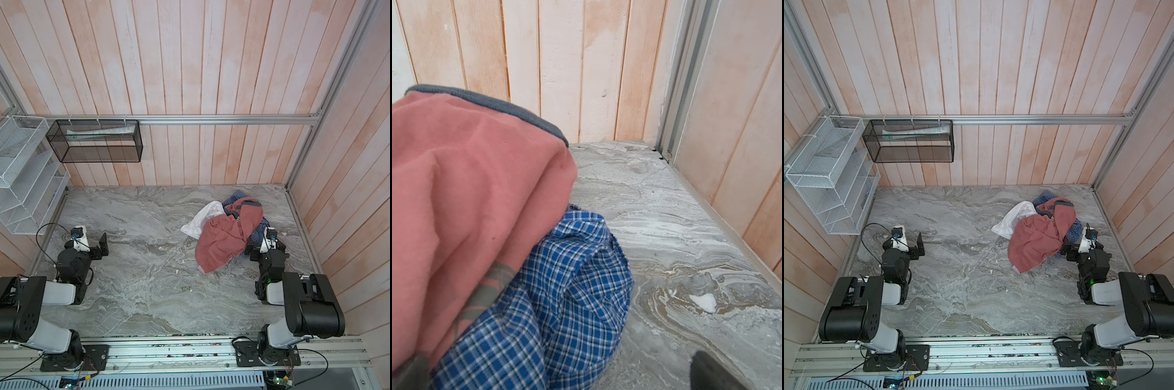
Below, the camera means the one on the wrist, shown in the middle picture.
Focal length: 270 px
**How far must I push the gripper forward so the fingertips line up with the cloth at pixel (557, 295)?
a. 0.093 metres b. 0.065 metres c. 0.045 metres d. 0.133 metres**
c

